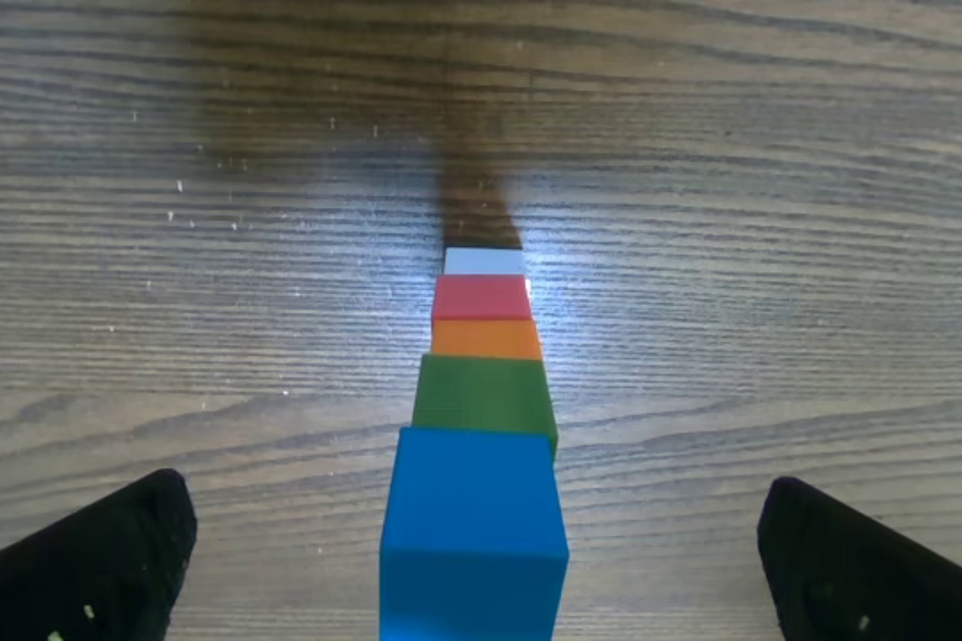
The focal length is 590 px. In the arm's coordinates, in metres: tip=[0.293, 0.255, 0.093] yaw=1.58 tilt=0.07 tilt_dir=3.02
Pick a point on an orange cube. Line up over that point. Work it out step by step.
Orange cube: pixel (494, 339)
Going straight down, the gripper lands at: (476, 284)
Offset right in the picture ≈ 0.004 m
Offset up in the picture ≈ 0.009 m (measured parallel to the ground, though from here the point appears below the landing spot)
Picture right, in the arm's axes = (cos(yaw), sin(yaw)) = (cos(1.58), sin(1.58)) = (-0.009, 1.000)
Picture up, in the arm's axes = (-sin(yaw), cos(yaw)) = (-1.000, -0.009)
Move = offset right * picture right + offset up * picture up = 0.004 * (-0.009, 1.000) + 0.009 * (-1.000, -0.009) = (-0.009, 0.004) m
New position = tip + move = (0.293, 0.255) + (-0.009, 0.004) = (0.284, 0.259) m
Length of the move = sqrt((-0.009)^2 + 0.004^2) = 0.010 m
Lined up before the move (within 0.02 m)? 0.010 < 0.02, so yes
